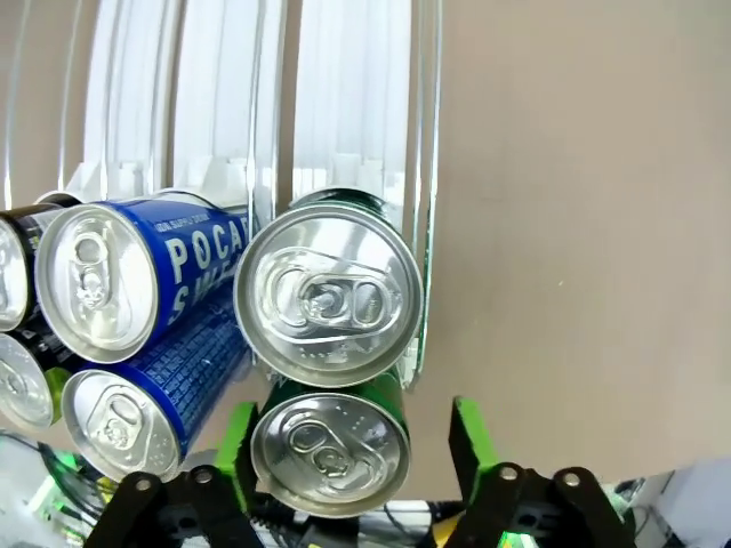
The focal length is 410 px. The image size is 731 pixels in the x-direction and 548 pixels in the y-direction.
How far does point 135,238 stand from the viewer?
0.353ft

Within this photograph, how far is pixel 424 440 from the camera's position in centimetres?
28.5

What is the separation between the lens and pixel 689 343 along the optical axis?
270 mm

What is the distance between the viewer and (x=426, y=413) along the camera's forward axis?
0.28 metres

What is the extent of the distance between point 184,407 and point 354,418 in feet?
0.20

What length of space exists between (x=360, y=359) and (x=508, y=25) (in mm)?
228

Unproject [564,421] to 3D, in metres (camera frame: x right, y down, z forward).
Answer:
(0.152, 0.105, 0.284)

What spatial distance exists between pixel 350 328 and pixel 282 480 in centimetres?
5.9

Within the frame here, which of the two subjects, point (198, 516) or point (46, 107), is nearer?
point (198, 516)

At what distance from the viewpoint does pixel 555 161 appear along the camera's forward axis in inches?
9.32

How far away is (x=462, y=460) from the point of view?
0.389ft

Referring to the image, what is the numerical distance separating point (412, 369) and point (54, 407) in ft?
0.69

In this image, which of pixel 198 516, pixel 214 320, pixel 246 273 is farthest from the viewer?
pixel 214 320

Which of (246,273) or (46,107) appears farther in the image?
(46,107)

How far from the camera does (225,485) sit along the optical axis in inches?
3.56

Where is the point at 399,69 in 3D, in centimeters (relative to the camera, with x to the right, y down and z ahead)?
(1.8, -12.4, 21.7)

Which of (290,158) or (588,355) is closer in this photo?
(290,158)

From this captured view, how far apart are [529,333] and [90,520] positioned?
2.124ft

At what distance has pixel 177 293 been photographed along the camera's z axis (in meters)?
0.12

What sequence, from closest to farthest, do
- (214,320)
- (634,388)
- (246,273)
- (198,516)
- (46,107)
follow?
(198,516), (246,273), (214,320), (46,107), (634,388)

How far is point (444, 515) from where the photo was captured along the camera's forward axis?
0.48 m

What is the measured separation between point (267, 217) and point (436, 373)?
0.486 ft

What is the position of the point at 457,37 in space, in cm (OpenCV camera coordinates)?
(5.5, -15.1, 21.8)
